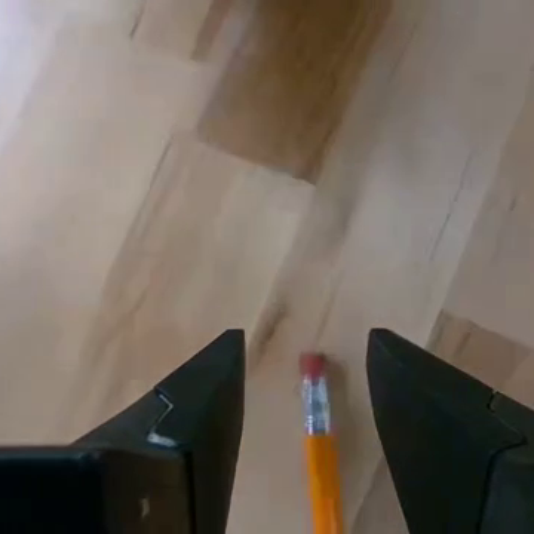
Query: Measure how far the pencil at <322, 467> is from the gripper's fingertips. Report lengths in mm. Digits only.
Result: 34
